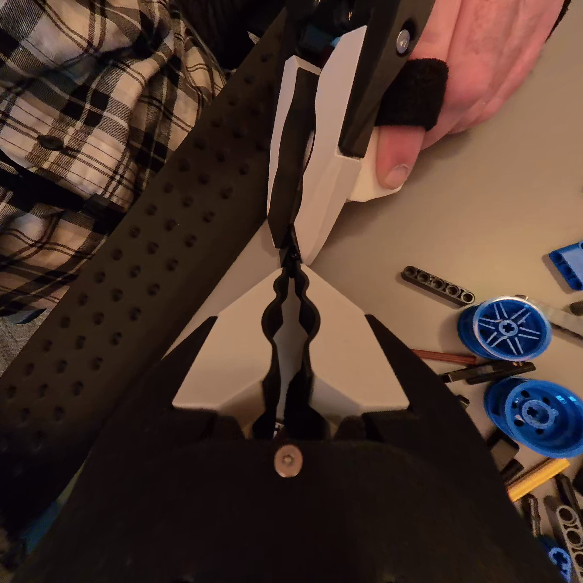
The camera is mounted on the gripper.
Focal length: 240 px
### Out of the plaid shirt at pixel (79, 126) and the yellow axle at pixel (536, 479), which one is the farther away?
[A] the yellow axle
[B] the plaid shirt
[B]

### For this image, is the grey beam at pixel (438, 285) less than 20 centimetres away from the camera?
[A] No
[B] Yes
[B]

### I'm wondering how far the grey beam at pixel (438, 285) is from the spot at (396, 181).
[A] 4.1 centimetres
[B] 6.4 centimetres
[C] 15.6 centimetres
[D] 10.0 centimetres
[B]

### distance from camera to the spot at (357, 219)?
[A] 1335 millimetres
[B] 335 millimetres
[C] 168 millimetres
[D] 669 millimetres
[C]

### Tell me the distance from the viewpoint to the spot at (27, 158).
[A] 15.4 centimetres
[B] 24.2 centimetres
[A]

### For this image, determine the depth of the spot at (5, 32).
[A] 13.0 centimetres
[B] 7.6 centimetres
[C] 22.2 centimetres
[A]

